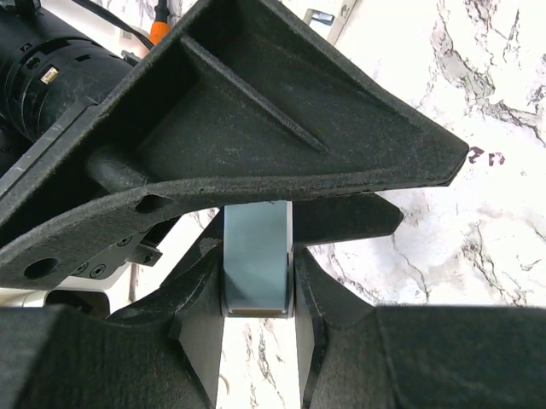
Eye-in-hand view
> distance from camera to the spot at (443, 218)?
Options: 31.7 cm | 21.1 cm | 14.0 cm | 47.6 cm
21.1 cm
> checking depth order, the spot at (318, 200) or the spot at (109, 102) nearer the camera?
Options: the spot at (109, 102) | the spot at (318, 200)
the spot at (109, 102)
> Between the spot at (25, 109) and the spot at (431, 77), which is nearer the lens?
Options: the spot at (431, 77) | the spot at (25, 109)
the spot at (25, 109)
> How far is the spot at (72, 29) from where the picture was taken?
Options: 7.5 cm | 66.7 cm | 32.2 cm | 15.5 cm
15.5 cm
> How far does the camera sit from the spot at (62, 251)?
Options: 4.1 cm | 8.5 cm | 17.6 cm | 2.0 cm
8.5 cm
